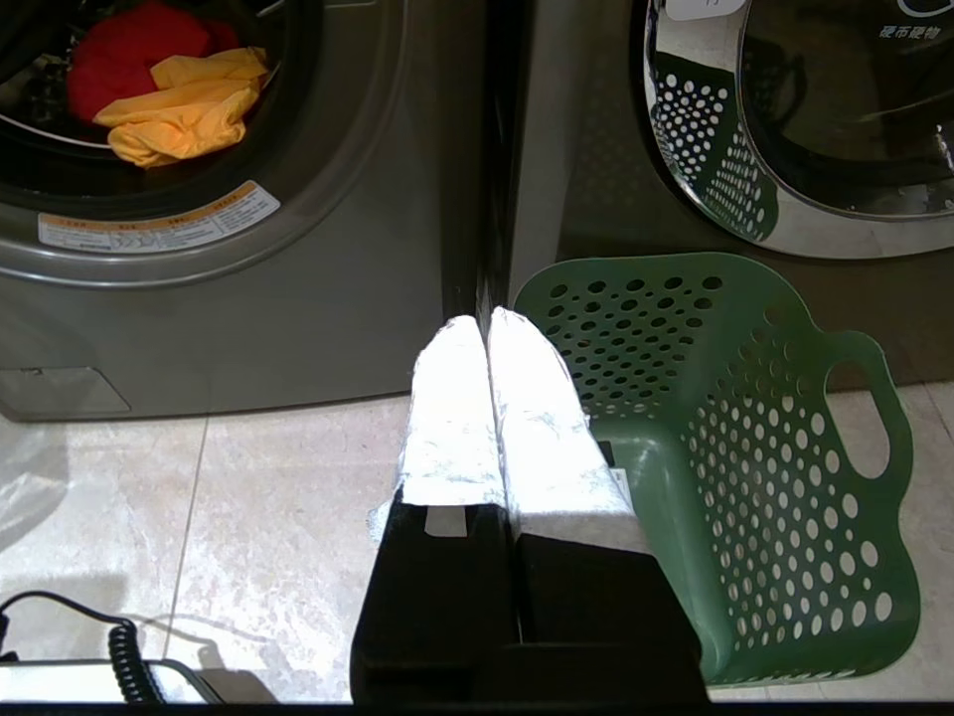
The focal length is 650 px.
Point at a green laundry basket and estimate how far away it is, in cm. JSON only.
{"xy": [701, 356], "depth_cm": 72.8}
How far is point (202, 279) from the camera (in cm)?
66.0
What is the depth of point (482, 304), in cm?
77.6
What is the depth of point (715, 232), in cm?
61.3
